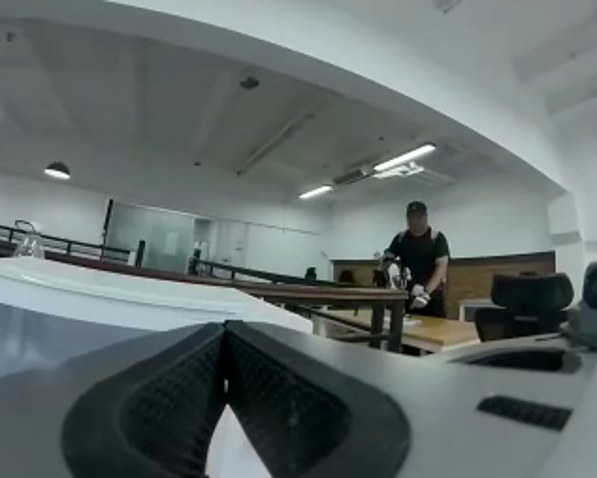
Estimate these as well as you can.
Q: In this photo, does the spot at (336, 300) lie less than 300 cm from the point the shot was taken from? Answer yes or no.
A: Yes.
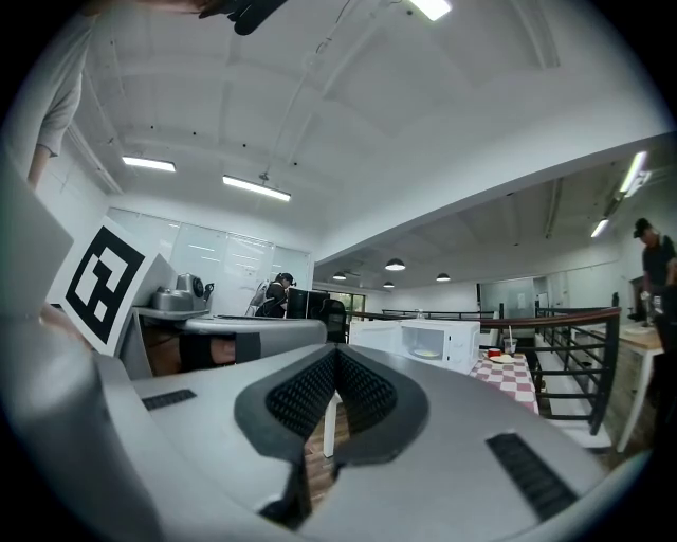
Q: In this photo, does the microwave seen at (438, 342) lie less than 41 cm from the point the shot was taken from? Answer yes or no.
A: No.
